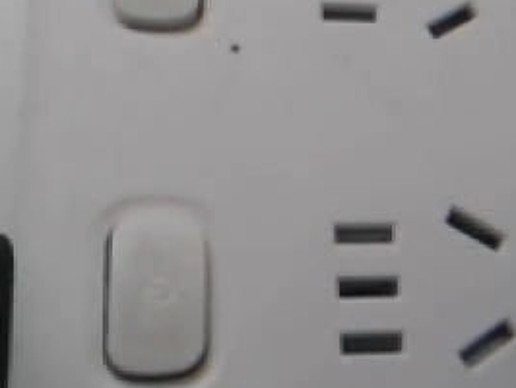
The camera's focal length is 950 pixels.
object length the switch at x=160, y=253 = 0.019 m
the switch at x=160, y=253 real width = 0.011 m
